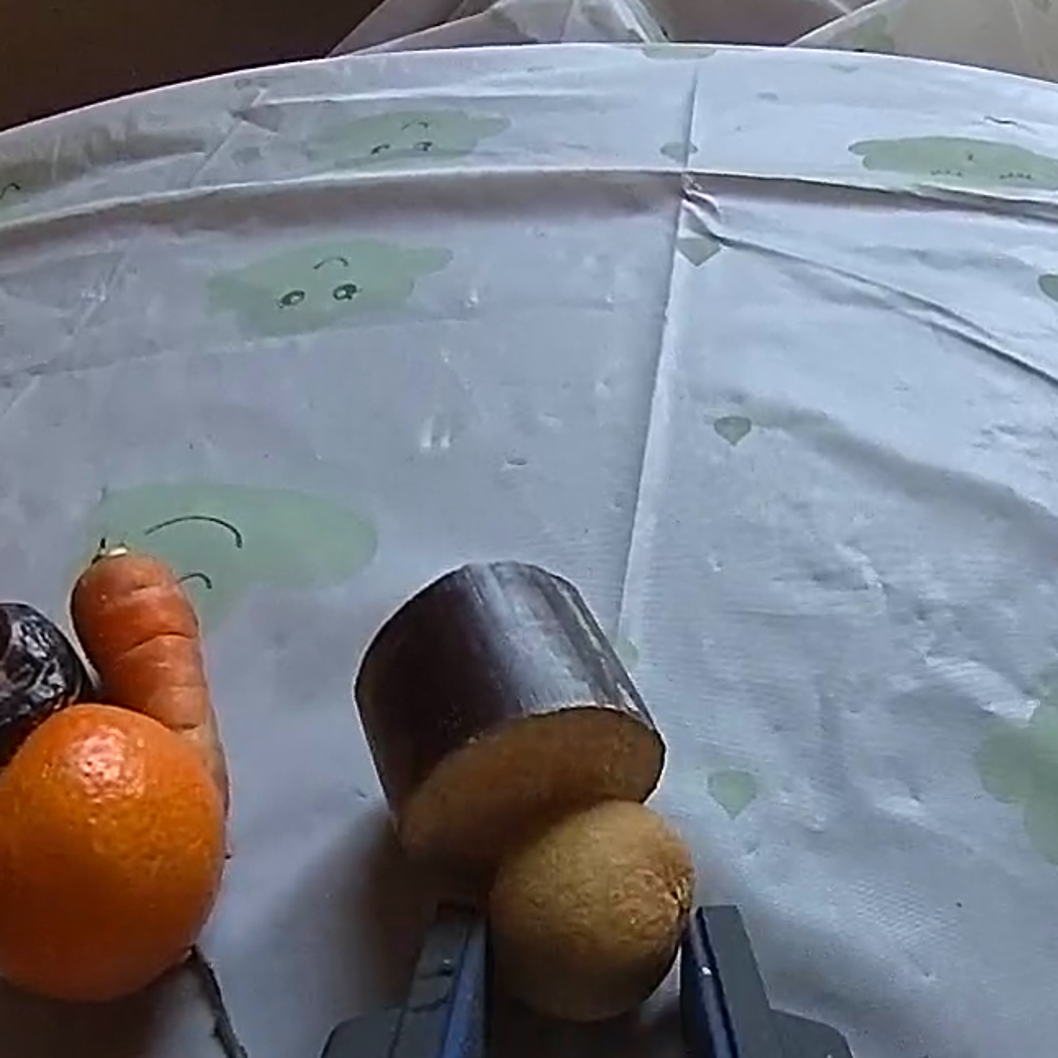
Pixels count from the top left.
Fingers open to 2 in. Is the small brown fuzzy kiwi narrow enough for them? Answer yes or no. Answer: Yes
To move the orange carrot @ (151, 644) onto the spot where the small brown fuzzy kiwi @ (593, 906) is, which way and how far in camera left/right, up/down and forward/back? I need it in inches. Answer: 2.8 in right; 1.2 in down; 1.5 in back
